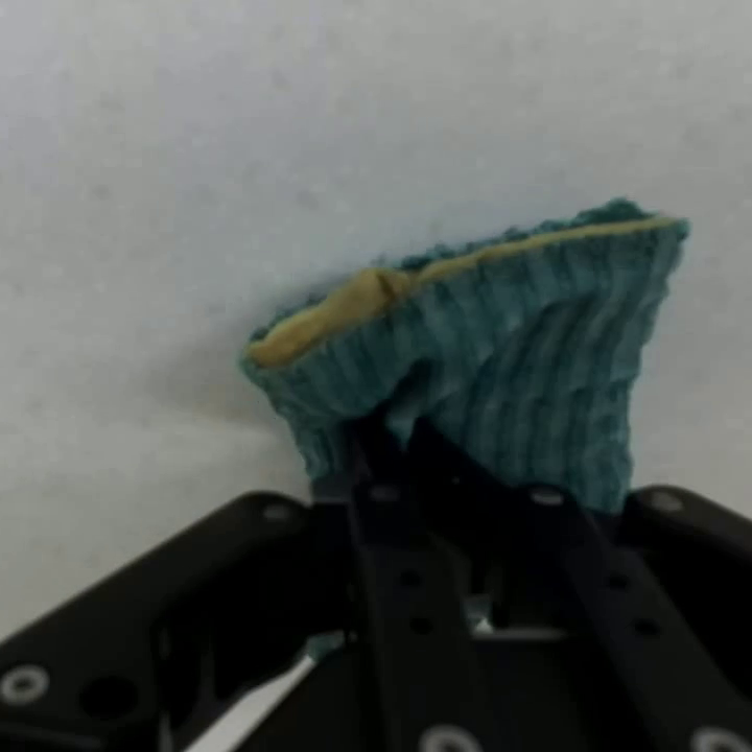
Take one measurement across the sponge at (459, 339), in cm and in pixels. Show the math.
Real span ≈ 7.1 cm
Opposite edges: (271, 319), (642, 359)
Span in the image = √((642 - 271)² + (359 - 319)²) = 373 px
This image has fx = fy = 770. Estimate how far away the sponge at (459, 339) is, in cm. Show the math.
Distance = focal length · real span / span in the image = 770 · 7.1 / 373 = 14.7 cm
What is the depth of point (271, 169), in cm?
14.5
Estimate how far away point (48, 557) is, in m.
0.195
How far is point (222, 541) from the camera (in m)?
0.112
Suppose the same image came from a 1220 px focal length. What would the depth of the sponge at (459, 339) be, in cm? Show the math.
Distance = focal length · real span / span in the image = 1220 · 7.1 / 373 = 23.2 cm
